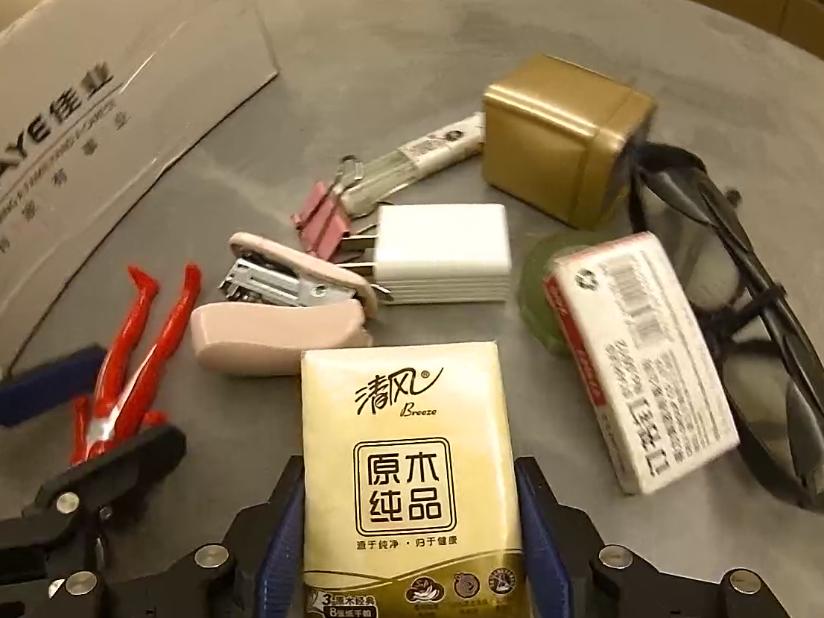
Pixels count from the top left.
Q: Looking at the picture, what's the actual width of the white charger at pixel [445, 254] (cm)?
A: About 4.0 cm across.
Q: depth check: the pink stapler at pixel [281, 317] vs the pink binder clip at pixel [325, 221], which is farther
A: That's the pink binder clip.
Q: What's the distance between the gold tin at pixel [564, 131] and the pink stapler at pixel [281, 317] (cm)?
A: I get 9.9 cm.
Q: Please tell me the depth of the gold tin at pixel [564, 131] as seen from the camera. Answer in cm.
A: Maybe 11.9 cm.
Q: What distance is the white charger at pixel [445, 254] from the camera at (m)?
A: It's roughly 0.129 m from the lens.
